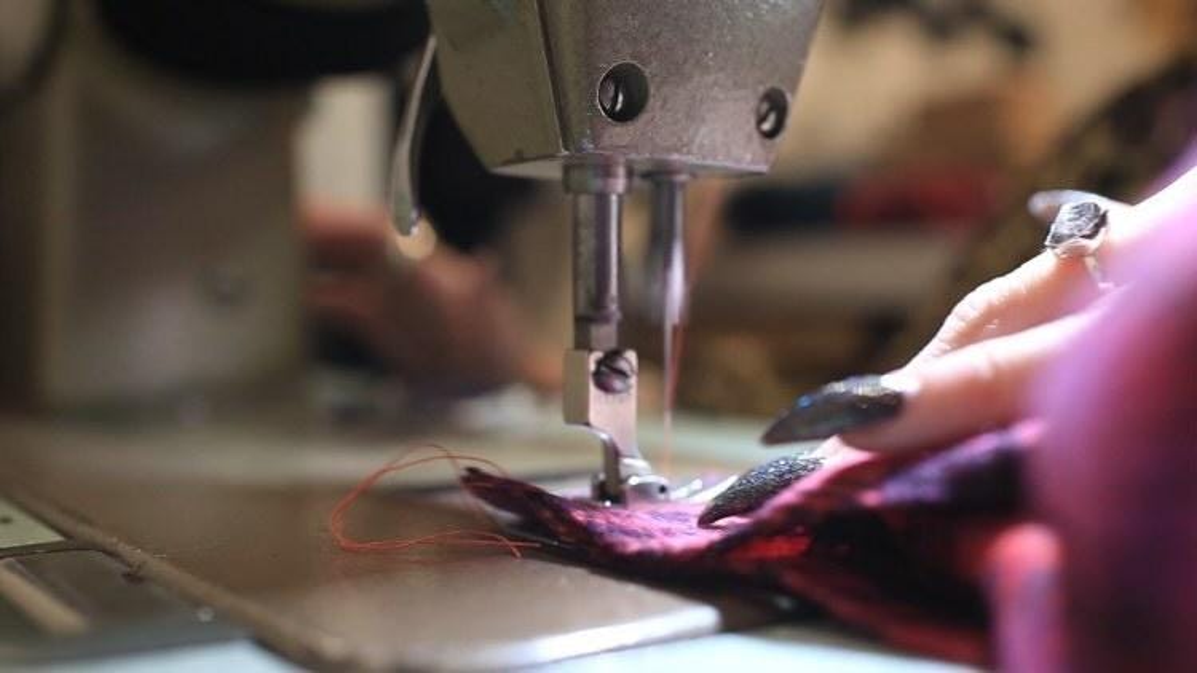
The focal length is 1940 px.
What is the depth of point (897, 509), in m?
0.268
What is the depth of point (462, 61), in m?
0.356
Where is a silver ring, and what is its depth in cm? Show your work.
Pixel: (1081, 236)
Edges: (1071, 201), (1100, 291)
Span in the image = √((1100 − 1071)² + (291 − 201)²) = 95 px
True span ≈ 1.5 cm
Distance from the camera = focal length × true span ÷ span in the image = 1940 × 1.5 ÷ 95 = 30.6 cm
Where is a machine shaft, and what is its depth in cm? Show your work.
Pixel: (596, 270)
Edges: (596, 350), (597, 193)
Span in the image = √((597 − 596)² + (350 − 193)²) = 157 px
True span ≈ 2.8 cm
Distance from the camera = focal length × true span ÷ span in the image = 1940 × 2.8 ÷ 157 = 34.6 cm
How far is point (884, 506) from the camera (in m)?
0.269
